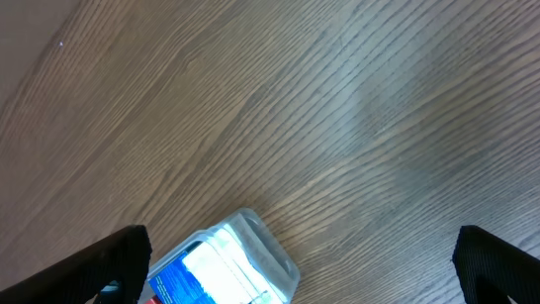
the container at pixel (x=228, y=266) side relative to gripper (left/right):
Left.
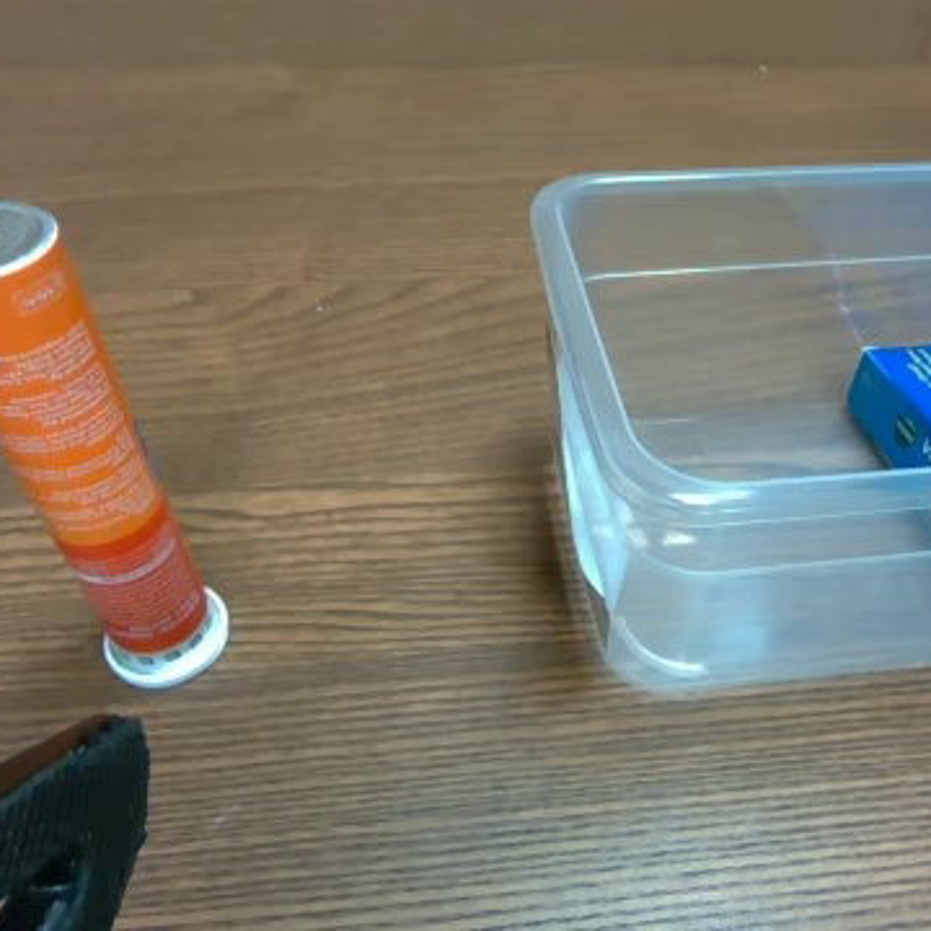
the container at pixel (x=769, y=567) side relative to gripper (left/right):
Right.
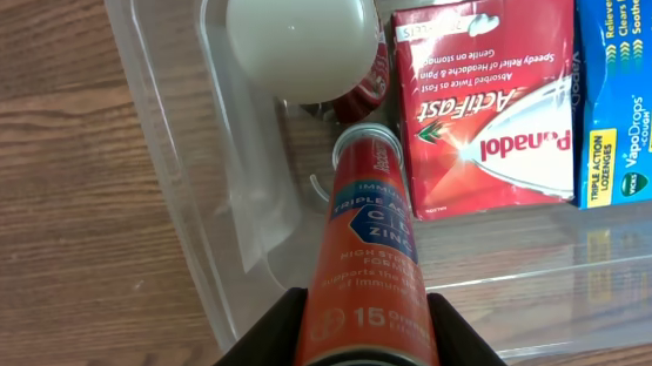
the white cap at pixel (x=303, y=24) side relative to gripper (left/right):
Left.
